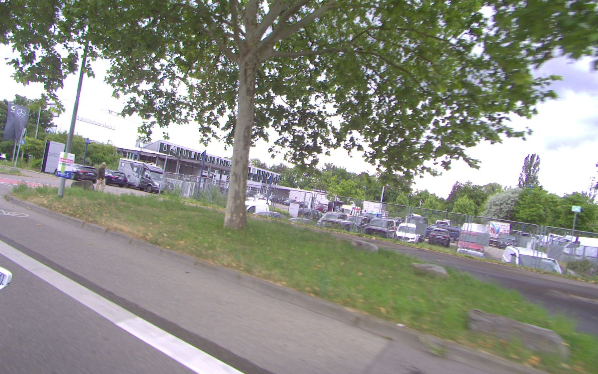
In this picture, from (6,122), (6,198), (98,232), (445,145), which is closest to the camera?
(98,232)

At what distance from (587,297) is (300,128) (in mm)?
10087

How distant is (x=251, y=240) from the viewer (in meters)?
7.30

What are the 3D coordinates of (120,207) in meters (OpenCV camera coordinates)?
(-5.94, 0.39, 10.16)

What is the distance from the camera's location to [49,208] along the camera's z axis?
8680 mm

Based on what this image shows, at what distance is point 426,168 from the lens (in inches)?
399

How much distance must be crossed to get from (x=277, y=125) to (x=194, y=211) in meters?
4.94

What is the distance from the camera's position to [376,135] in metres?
11.4

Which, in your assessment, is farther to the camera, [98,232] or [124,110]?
[124,110]

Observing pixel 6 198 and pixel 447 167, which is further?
pixel 6 198

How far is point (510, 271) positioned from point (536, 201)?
4163 cm

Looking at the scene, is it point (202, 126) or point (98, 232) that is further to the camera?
point (202, 126)

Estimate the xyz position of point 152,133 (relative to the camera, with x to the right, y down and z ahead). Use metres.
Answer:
(-5.88, -2.37, 12.18)

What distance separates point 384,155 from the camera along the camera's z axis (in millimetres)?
11782

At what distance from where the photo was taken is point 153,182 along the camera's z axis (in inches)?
1199

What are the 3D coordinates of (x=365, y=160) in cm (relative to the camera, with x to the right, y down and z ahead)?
(277, -140, 1305)

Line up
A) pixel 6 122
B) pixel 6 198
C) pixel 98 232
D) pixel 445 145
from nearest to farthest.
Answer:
pixel 98 232 < pixel 445 145 < pixel 6 198 < pixel 6 122

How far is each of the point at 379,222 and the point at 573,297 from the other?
796cm

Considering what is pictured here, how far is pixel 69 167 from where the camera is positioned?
1075cm

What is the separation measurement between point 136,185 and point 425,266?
31405 mm

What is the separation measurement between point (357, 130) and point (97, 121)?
209ft

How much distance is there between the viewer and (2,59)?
7845mm

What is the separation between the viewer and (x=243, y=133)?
8272 millimetres
